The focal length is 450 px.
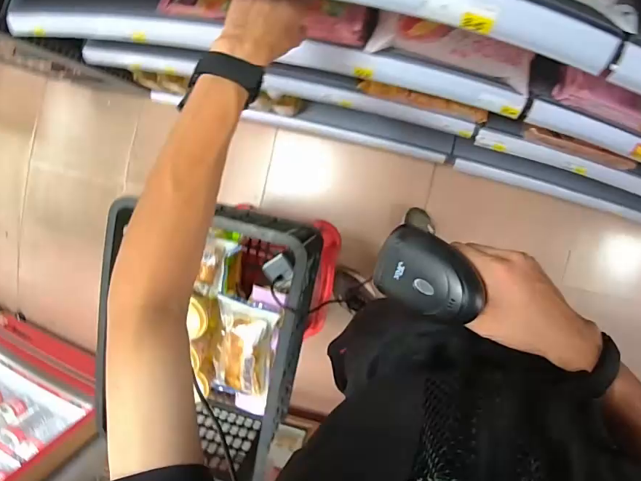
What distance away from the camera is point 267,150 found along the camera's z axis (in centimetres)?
136.8

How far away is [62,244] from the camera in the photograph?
1.540 meters

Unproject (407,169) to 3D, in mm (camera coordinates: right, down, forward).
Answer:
(265, -217, 1345)

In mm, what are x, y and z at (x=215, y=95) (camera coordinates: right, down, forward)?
(-87, -117, 343)

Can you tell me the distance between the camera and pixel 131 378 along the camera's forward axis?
10.25 inches

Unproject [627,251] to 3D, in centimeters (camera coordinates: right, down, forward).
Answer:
(110.1, 5.5, 133.6)

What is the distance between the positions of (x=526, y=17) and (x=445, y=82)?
9.70 inches

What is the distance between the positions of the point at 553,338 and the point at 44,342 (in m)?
1.750

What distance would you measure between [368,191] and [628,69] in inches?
44.04

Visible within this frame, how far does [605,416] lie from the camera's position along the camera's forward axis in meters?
0.274

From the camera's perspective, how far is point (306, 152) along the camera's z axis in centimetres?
137.9

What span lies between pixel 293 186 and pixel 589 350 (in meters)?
1.174

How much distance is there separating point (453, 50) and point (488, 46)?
4.2 cm

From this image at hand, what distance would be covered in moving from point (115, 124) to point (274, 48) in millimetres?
1347

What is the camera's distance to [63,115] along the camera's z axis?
150.6 cm

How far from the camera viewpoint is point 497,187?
1358 mm

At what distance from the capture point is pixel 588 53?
0.946 feet

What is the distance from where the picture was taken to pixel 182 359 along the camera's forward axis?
0.978 ft
